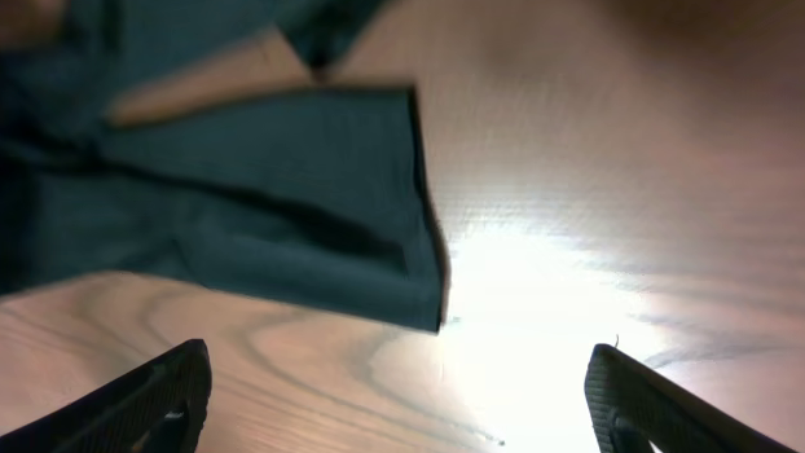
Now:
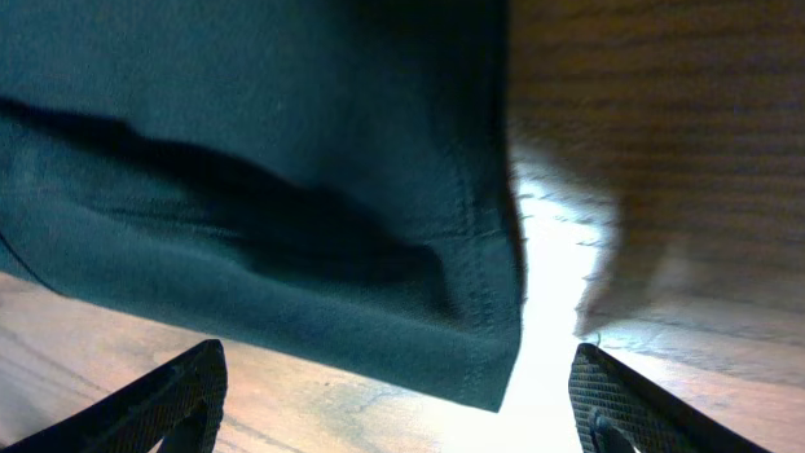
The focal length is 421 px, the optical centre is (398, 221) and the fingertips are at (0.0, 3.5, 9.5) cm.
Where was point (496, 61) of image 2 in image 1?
[414, 146]
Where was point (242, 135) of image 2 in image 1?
[316, 199]
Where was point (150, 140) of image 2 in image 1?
[274, 199]
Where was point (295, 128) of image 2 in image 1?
[340, 195]
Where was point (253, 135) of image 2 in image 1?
[320, 198]
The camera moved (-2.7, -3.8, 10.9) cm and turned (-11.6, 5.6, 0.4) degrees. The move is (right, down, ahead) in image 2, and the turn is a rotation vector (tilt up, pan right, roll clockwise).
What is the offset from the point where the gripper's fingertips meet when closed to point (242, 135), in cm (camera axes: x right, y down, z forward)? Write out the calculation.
Same point in image 1: (316, 199)
Lens distortion: small
Without the rotation = (316, 199) rotated by (11.6, -5.6, -0.4) degrees = (268, 110)
Parallax in x = 268 - 242 = 26 px
Pixels from centre = 268 - 398 = -130 px
Depth = (focal length * move right - pixels from centre * move ahead) / parallax = (421 * (-2.7) - (-130) * 10.9) / 26 = (-1136.7 - (-1417)) / 26 = 280.3 / 26 = 10.8 cm
Right of the camera = (x - centre x) * depth / focal length = (242 - 398) * 10.8 / 421 = -4.0 cm
Down from the camera = (y - centre y) * depth / focal length = (135 - 221) * 10.8 / 421 = -2.2 cm
Offset = (right, down, depth) - fingertips = (-4.0, -2.2, 10.8) - (0.0, 3.5, 9.5) = (-4.0, -5.7, 1.3) cm
Between the fingers? no
